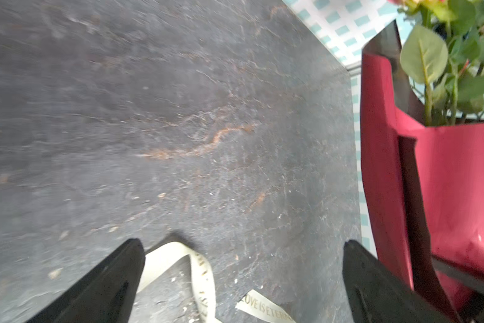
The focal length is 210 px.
lateral gap from the jaws to the cream ribbon (cm; positive means right):
2.0
Wrist image vertical direction from the gripper axis for the cream ribbon:
down
the cream ribbon forward distance from tips along the tool axis (cm):
9.0
